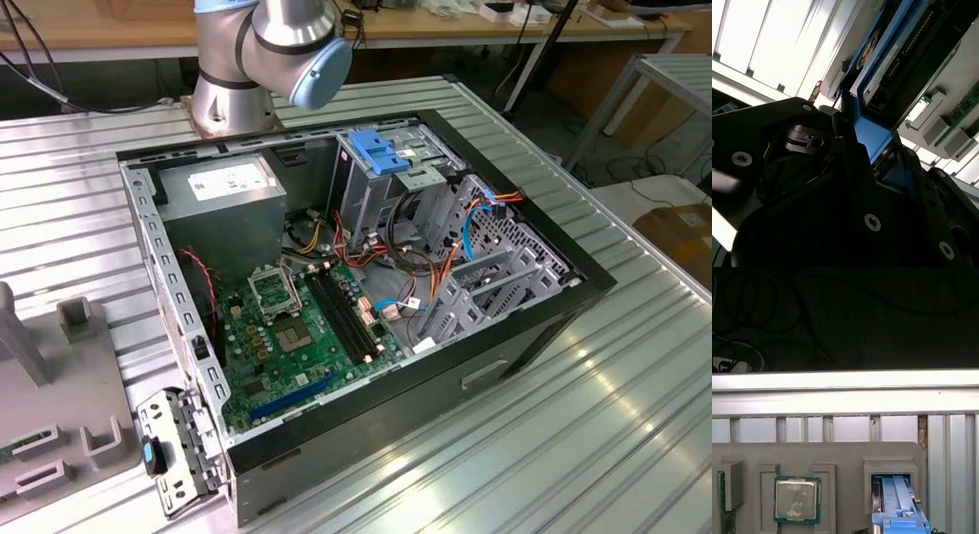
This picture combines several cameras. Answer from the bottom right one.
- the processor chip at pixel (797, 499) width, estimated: 3.5 cm
